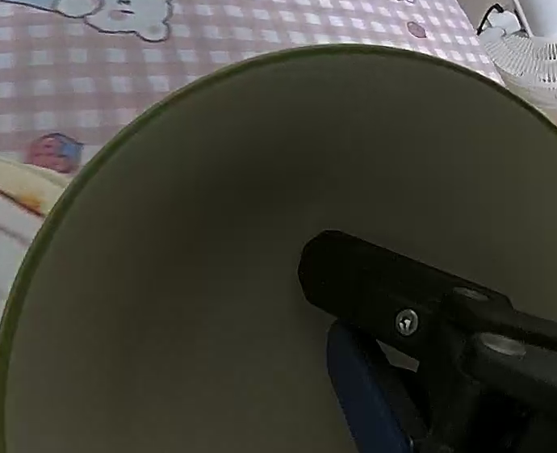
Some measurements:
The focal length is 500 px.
The estimated depth of the table at column 2, row 39 from the camera is 10.1 inches.
In this photo, of the spot at pixel column 311, row 64 and the spot at pixel column 4, row 249, the one closer to the camera is the spot at pixel column 311, row 64.
Relative to the camera, the spot at pixel column 320, row 33 sits at a depth of 14.9 inches.
Along the camera's viewing axis, the spot at pixel column 263, row 86 is 3.4 inches out.
Measured from the camera, the spot at pixel column 315, row 330 is 4.9 inches away.
Between the spot at pixel column 263, row 86 and the table at column 2, row 39, the distance is 10.0 inches.
In camera coordinates, the spot at pixel column 350, row 31 has a depth of 15.7 inches.
